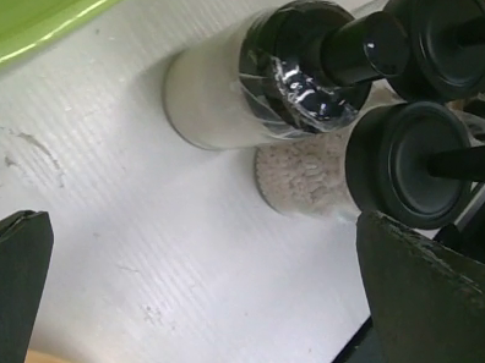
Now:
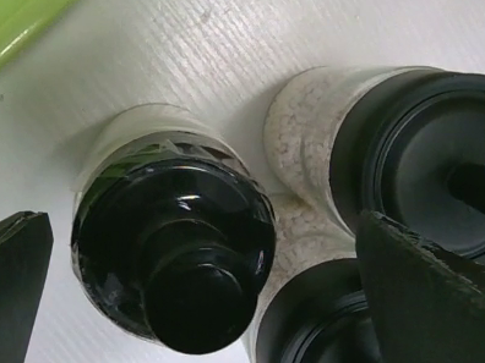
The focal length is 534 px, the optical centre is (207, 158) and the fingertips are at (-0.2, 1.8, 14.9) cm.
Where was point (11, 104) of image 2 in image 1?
[104, 37]
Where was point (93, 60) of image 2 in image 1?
[166, 9]
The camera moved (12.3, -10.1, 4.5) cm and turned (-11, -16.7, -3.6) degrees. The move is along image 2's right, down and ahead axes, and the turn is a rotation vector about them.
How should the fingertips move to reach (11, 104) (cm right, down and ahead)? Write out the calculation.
In image 1: (104, 37)
Lens distortion: small
With the camera's turn undone = (104, 37) rotated by (11, 16.7, 3.6) degrees = (272, -77)
Disparity in x = 272 - 11 = 261 px
Pixels from centre = 272 - 207 = 65 px
Depth = (focal length * move right - pixels from centre * move ahead) / disparity = (534 * 12.3 - 65 * 4.5) / 261 = (6568.2 - 292.5) / 261 = 6275.7 / 261 = 24.0 cm
Right of the camera = (x - centre x) * depth / focal length = (11 - 207) * 24.0 / 534 = -8.8 cm
Down from the camera = (y - centre y) * depth / focal length = (104 - 158) * 24.0 / 534 = -2.4 cm
From the fingertips = (right, down, depth) - fingertips = (-8.8, -2.4, 24.0) - (-0.2, 1.8, 14.9) = (-8.6, -4.2, 9.1) cm
Is that point where the fingertips would close? no
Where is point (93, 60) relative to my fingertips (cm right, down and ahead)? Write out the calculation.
In image 1: (166, 9)
Lens distortion: small
With the camera's turn undone = (166, 9) rotated by (11, 16.7, 3.6) degrees = (341, -113)
Disparity in x = 341 - 93 = 248 px
Pixels from centre = 341 - 207 = 134 px
Depth = (focal length * move right - pixels from centre * move ahead) / disparity = (534 * 12.3 - 134 * 4.5) / 248 = (6568.2 - 603) / 248 = 5965.2 / 248 = 24.1 cm
Right of the camera = (x - centre x) * depth / focal length = (93 - 207) * 24.1 / 534 = -5.1 cm
Down from the camera = (y - centre y) * depth / focal length = (60 - 158) * 24.1 / 534 = -4.4 cm
From the fingertips = (right, down, depth) - fingertips = (-5.1, -4.4, 24.1) - (-0.2, 1.8, 14.9) = (-4.9, -6.2, 9.2) cm
Is that point where the fingertips would close? no
